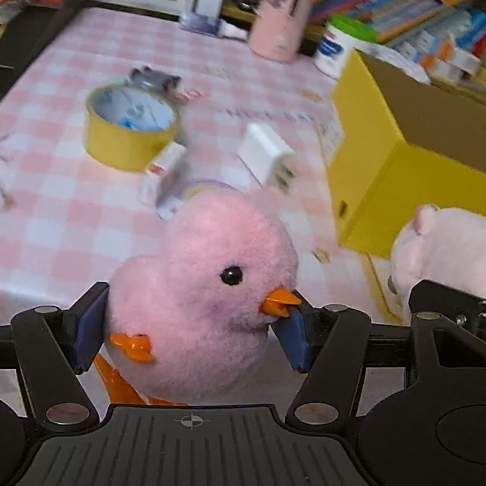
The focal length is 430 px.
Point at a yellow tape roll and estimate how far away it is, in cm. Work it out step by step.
Pixel: (130, 131)
Edges: (85, 121), (173, 137)
Apparent span = sqrt((173 - 85)^2 + (137 - 121)^2) = 89 px
Actual span ≈ 7.9 cm
Distance from the camera = focal length * actual span / apparent span = 430 * 7.9 / 89 = 38.2 cm
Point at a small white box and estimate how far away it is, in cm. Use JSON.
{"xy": [161, 170], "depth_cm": 34.0}
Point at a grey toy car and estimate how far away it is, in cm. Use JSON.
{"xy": [156, 79], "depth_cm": 42.3}
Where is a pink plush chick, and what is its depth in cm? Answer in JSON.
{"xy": [210, 295], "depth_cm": 11.2}
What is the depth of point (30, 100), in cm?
42.9
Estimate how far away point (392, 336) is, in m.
0.09
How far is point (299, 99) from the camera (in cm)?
58.6
